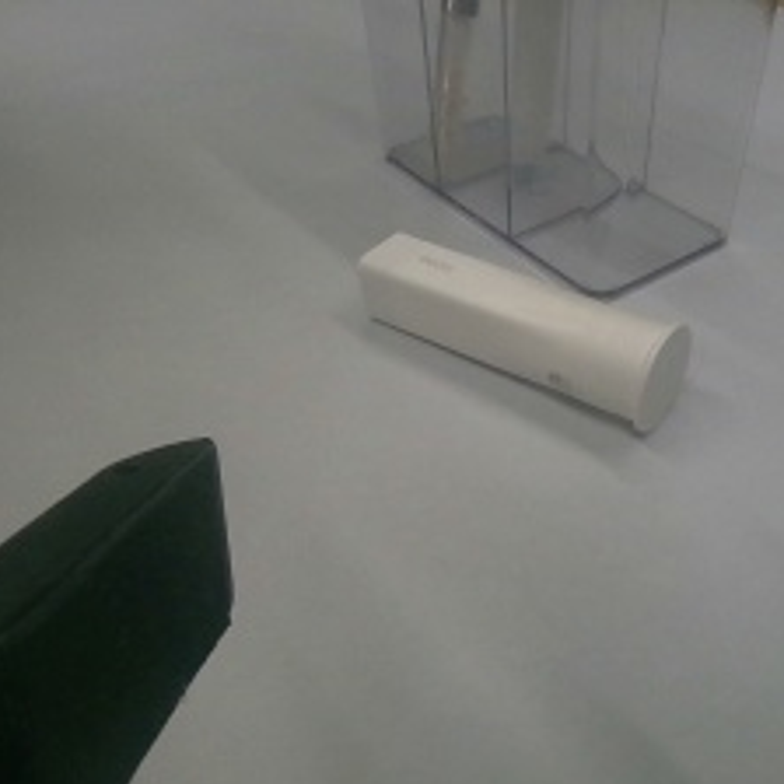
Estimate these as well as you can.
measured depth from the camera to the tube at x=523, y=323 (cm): 18.2
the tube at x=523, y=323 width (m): 0.023
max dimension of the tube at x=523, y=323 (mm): 90
